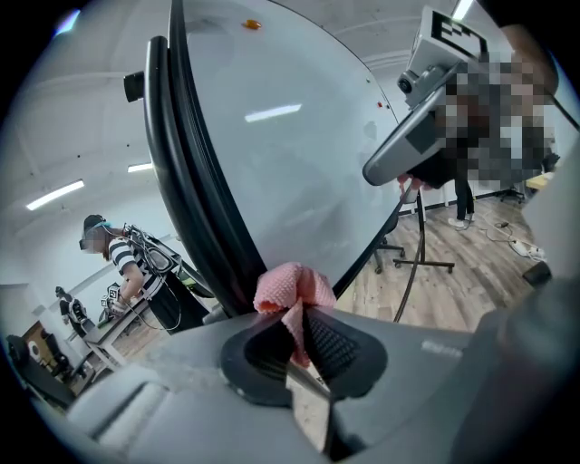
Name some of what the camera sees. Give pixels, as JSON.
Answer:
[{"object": "pink cloth", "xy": [292, 288]}]

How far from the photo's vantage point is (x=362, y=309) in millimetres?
987

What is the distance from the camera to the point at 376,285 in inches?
45.19

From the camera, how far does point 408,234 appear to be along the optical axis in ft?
5.63

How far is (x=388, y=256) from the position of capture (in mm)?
1448

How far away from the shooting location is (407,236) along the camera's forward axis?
1.69m

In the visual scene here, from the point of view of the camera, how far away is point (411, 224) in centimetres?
191.7

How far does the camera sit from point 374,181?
12.4 centimetres

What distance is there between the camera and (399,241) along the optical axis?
5.414 ft
